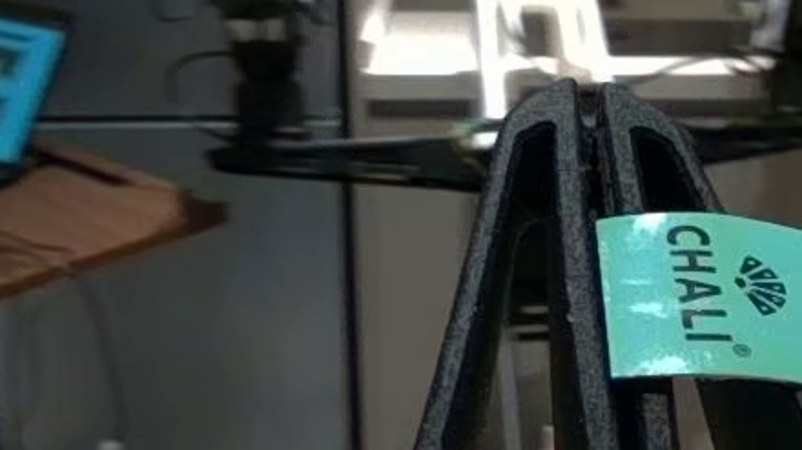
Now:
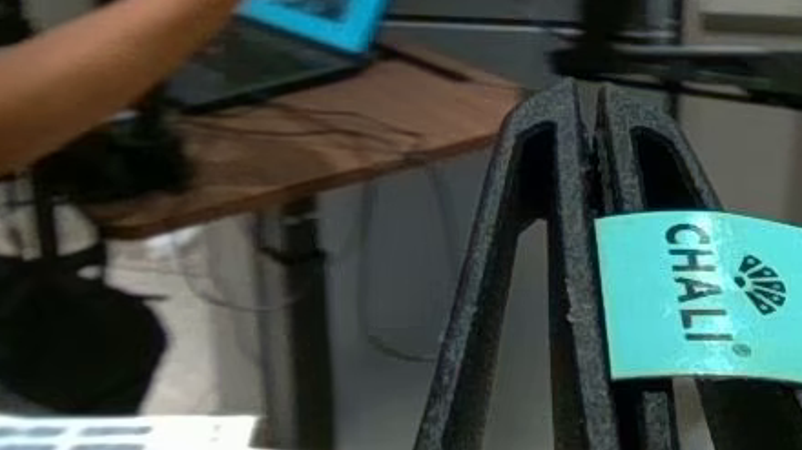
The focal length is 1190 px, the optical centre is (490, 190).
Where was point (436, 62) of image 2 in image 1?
[94, 166]
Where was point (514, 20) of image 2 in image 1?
[176, 118]
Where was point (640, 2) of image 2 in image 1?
[296, 97]
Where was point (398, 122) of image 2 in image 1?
[40, 237]
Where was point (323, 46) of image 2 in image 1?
out of view
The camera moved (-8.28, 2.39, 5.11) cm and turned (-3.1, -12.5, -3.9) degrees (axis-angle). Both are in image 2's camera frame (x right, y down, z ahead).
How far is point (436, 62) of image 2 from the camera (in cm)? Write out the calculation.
Same point in image 1: (94, 166)
Lens distortion: small
With the camera's turn undone = (94, 166) rotated by (3.1, 12.5, 3.9) degrees = (371, 87)
Parallax in x = 371 − 436 = -65 px
Pixels from centre = 371 − 490 = -119 px
Depth = (focal length × move right − pixels from centre × move ahead) ÷ parallax = (1190 × (-8.28) − (-119) × 5.11) ÷ (-65) = (-9853.2 − (-608.09)) ÷ (-65) = -9245.11 ÷ (-65) = 142.2 cm
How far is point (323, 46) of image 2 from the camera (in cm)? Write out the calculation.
Same point in image 1: out of view, so can't triangulate
Estimated depth ≈ 144.6 cm
